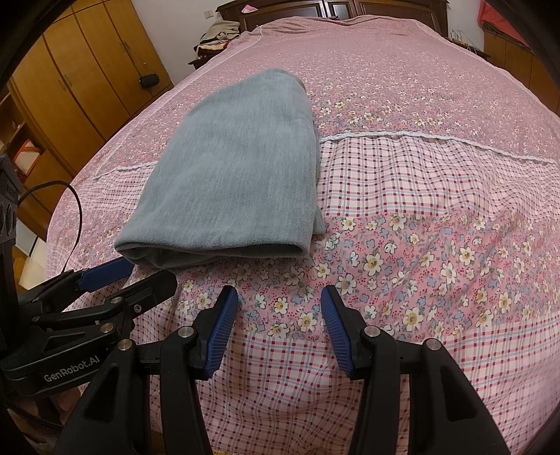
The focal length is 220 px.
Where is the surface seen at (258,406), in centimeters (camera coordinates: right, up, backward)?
(-1.1, -8.8, -8.6)

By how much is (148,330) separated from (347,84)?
32.3cm

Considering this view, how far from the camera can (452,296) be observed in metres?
0.08

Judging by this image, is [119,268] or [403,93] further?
[403,93]

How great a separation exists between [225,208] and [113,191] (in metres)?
0.25

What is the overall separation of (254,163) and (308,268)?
0.07 metres

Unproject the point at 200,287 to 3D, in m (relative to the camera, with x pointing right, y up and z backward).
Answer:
(-0.048, -0.031, -0.122)

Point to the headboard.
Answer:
(333, 8)

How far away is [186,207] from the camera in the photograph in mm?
113

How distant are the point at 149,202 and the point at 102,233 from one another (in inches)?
5.64

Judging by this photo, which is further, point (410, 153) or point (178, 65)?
point (178, 65)

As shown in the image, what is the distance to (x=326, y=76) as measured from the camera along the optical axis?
0.801 feet

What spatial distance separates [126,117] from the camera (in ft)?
4.60

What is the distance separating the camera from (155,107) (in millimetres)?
434

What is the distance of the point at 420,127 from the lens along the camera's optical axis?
0.14m

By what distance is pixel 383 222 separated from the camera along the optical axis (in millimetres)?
114

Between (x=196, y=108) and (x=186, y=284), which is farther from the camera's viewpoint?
(x=196, y=108)

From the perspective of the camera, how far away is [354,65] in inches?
10.14
